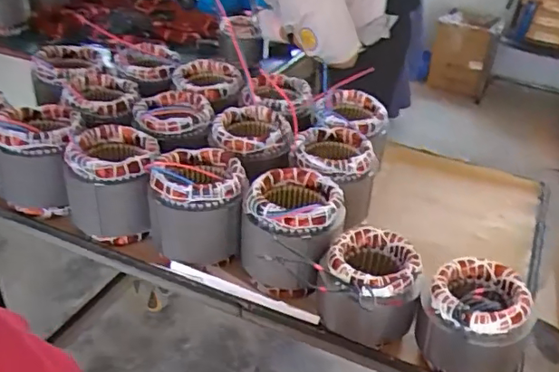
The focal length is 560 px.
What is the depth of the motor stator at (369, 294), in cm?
80.7
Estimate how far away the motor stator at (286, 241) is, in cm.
88.2
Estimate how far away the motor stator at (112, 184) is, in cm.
92.5
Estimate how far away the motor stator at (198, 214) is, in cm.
89.7
